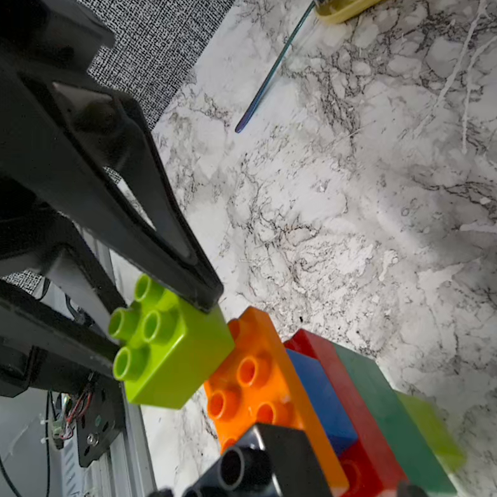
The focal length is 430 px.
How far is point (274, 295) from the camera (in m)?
0.333
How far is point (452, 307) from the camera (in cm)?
23.3
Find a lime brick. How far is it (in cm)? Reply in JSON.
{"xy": [171, 354], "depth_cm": 12.6}
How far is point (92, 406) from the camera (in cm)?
44.9
